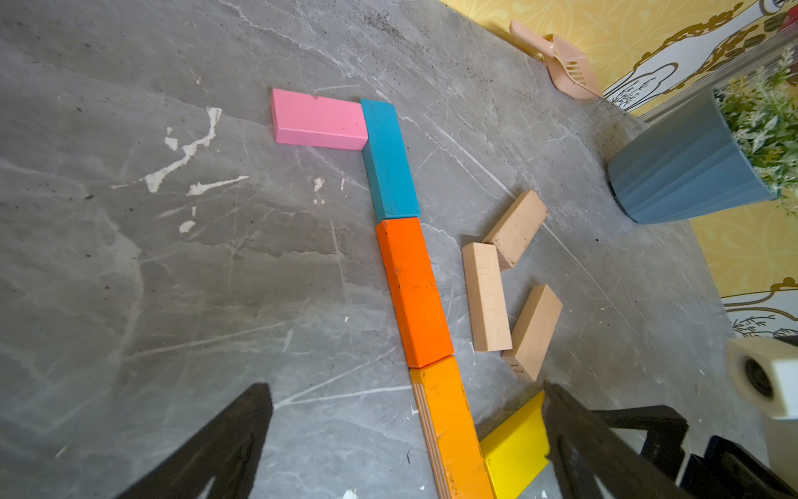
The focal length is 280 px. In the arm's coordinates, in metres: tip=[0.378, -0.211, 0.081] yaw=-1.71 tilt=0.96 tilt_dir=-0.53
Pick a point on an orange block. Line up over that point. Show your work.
Orange block: pixel (405, 257)
Spot straight below the gripper: (338, 386)
Error right in the image ~ 0.033 m
Error up in the image ~ 0.072 m
Image right, in the arm's axes = (cos(yaw), sin(yaw)) = (cos(-1.71), sin(-1.71)) = (-0.139, -0.990)
Image up, in the arm's axes = (-sin(yaw), cos(yaw)) = (0.990, -0.139)
Move = error right * image right + error up * image up = 0.033 * (-0.139, -0.990) + 0.072 * (0.990, -0.139) = (0.067, -0.043) m
New position = tip + move = (0.378, -0.211) + (0.067, -0.043) = (0.445, -0.254) m
Distance to move = sqrt(0.067**2 + (-0.043)**2) = 0.080 m
Lined up to begin with (within 0.02 m)? 0.080 >= 0.02, so no
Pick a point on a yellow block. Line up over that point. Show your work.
Yellow block: pixel (516, 444)
Spot straight below the gripper: (338, 386)
Error right in the image ~ 0.116 m
Error up in the image ~ -0.034 m
Image right, in the arm's axes = (cos(yaw), sin(yaw)) = (cos(-1.71), sin(-1.71)) = (-0.139, -0.990)
Image up, in the arm's axes = (-sin(yaw), cos(yaw)) = (0.990, -0.139)
Move = error right * image right + error up * image up = 0.116 * (-0.139, -0.990) + (-0.034) * (0.990, -0.139) = (-0.050, -0.110) m
New position = tip + move = (0.378, -0.211) + (-0.050, -0.110) = (0.328, -0.321) m
Distance to move = sqrt((-0.050)**2 + (-0.110)**2) = 0.121 m
Lined up to begin with (within 0.02 m)? 0.121 >= 0.02, so no
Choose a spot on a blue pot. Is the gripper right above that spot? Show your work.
Blue pot: pixel (683, 172)
Spot straight below the gripper: (338, 386)
Error right in the image ~ 0.360 m
Error up in the image ~ 0.201 m
Image right, in the arm's axes = (cos(yaw), sin(yaw)) = (cos(-1.71), sin(-1.71)) = (-0.139, -0.990)
Image up, in the arm's axes = (-sin(yaw), cos(yaw)) = (0.990, -0.139)
Move = error right * image right + error up * image up = 0.360 * (-0.139, -0.990) + 0.201 * (0.990, -0.139) = (0.149, -0.384) m
New position = tip + move = (0.378, -0.211) + (0.149, -0.384) = (0.527, -0.595) m
Distance to move = sqrt(0.149**2 + (-0.384)**2) = 0.412 m
Lined up (within 0.02 m)? 0.412 >= 0.02, so no
